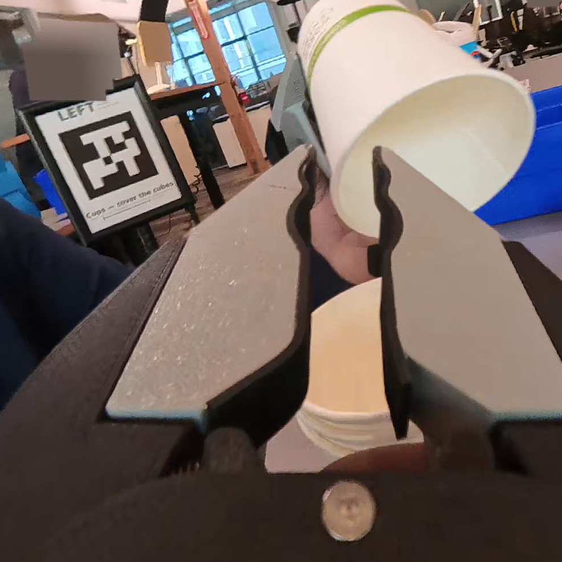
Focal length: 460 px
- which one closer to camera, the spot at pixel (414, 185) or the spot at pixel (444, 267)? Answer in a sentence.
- Comparing the spot at pixel (414, 185) and the spot at pixel (444, 267), the smaller distance from the camera belongs to the spot at pixel (444, 267).
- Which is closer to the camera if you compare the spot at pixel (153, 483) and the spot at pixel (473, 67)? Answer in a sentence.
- Of the spot at pixel (153, 483) and the spot at pixel (473, 67), the lower depth value goes to the spot at pixel (153, 483).
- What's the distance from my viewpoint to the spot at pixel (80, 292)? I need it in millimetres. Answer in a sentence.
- The depth of the spot at pixel (80, 292) is 489 millimetres.
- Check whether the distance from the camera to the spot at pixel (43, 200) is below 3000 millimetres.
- yes
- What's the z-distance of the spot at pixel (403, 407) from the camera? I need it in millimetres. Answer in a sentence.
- From where the picture was taken, the spot at pixel (403, 407) is about 79 millimetres away.
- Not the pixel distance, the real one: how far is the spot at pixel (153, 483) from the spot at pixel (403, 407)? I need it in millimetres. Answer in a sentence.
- The direct distance between the spot at pixel (153, 483) and the spot at pixel (403, 407) works out to 39 millimetres.
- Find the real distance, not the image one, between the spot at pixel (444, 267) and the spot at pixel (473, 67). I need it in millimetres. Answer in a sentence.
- distance from the spot at pixel (444, 267) to the spot at pixel (473, 67) is roughly 99 millimetres
